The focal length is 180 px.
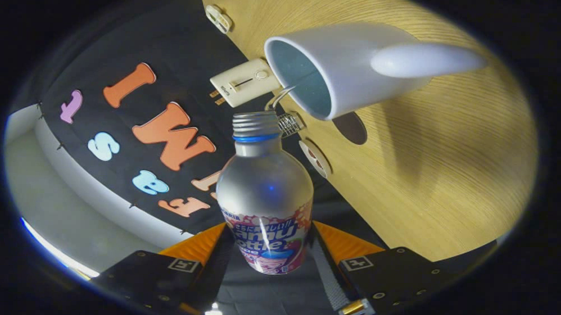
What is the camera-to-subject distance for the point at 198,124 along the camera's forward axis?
0.80m

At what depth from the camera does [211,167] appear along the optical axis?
0.99m

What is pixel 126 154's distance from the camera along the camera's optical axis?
755 mm

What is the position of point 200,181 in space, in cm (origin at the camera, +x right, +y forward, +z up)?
(-48.2, 103.1, -16.4)

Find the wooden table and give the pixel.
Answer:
(435,175)

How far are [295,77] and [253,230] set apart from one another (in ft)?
0.42

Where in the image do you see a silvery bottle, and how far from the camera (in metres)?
(265, 186), 0.103 metres

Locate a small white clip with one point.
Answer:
[219,18]

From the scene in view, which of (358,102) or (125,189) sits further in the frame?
(125,189)

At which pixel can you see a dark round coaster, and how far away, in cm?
[350,127], 30.5 cm

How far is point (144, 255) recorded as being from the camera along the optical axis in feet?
0.22

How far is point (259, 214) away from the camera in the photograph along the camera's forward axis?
0.336 ft

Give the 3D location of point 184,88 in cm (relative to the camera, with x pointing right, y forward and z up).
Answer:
(-40.8, 67.0, 34.6)

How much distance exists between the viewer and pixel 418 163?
180 mm

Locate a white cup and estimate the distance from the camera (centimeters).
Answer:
(345, 65), 7.7 centimeters

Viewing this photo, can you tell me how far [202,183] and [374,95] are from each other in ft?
3.66

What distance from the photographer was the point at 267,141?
0.11 m

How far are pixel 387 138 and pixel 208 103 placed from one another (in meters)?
0.75

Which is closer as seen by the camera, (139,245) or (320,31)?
(320,31)

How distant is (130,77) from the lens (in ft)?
1.74

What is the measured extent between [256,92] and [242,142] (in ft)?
1.27
